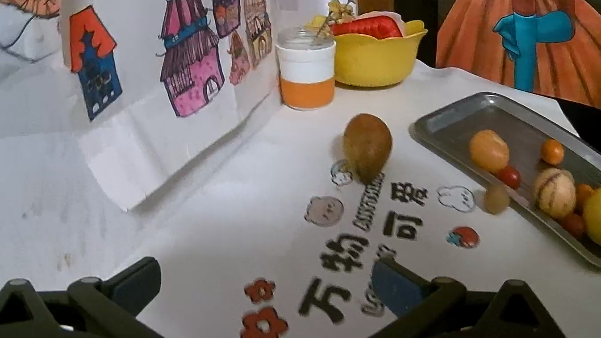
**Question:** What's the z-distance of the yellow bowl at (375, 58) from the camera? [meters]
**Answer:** 0.453 meters

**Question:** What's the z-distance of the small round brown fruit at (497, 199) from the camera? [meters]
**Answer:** 0.250 meters

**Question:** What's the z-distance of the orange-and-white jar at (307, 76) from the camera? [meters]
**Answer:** 0.433 meters

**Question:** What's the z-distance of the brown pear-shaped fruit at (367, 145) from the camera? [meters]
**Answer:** 0.302 meters

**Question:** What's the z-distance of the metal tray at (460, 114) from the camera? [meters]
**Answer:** 0.401 meters

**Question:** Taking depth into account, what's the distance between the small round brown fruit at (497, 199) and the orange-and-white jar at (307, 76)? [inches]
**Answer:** 11.4 inches

